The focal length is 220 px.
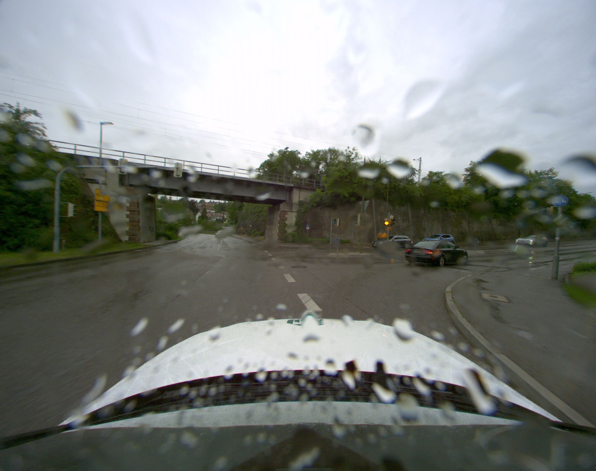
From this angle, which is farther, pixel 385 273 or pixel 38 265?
pixel 38 265

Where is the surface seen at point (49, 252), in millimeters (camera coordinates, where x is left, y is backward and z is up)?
(16887, -14915, -1205)

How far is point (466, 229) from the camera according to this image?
113ft

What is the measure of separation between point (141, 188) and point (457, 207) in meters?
44.7

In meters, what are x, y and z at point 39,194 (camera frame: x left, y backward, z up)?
(16.80, -14.25, 2.48)

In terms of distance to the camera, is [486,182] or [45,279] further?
[486,182]

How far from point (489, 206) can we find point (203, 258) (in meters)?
44.6

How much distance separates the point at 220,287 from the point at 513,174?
48.5 m

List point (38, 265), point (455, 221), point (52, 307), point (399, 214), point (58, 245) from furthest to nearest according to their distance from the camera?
point (455, 221) > point (399, 214) > point (58, 245) > point (38, 265) > point (52, 307)

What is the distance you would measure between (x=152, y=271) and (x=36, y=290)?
10.8 ft

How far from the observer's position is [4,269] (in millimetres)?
9155

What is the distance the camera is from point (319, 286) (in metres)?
6.80

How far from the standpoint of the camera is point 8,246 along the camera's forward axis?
13125 mm

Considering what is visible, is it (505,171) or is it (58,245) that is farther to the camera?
(505,171)

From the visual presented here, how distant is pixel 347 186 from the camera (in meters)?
28.0

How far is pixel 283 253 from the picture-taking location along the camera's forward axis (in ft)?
57.8

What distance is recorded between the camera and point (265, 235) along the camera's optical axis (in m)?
38.8

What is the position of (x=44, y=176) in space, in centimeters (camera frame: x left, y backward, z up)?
(1762, -1527, 391)

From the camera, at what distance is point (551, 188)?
43985 millimetres

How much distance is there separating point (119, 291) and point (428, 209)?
35.4 m

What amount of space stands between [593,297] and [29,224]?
2590 cm

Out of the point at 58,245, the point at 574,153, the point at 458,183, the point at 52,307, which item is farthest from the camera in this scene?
the point at 458,183

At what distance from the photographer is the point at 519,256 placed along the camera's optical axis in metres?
18.3
